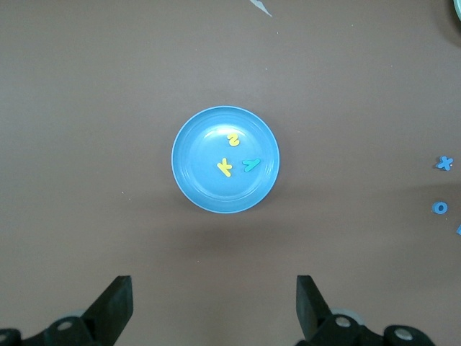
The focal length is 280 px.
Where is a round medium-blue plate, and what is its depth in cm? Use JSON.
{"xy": [194, 187], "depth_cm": 52.7}
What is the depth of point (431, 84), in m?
0.516
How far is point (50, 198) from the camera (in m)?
0.542
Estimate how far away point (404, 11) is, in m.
0.495
